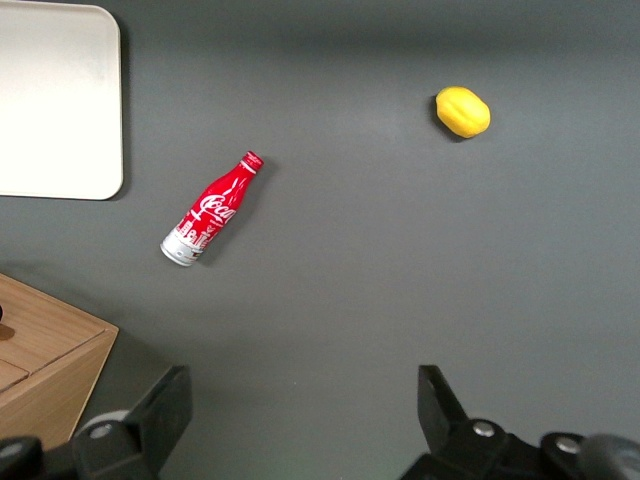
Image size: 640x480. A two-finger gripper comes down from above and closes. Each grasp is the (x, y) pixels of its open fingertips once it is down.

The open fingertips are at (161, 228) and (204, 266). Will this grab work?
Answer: No

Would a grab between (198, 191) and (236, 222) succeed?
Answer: Yes

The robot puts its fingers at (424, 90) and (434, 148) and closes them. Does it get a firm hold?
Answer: No

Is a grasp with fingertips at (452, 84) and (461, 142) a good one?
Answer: Yes

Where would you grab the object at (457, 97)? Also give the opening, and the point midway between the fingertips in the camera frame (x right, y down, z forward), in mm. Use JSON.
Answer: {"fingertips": [[442, 133], [476, 93]], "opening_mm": 73, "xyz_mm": [192, -181, 546]}

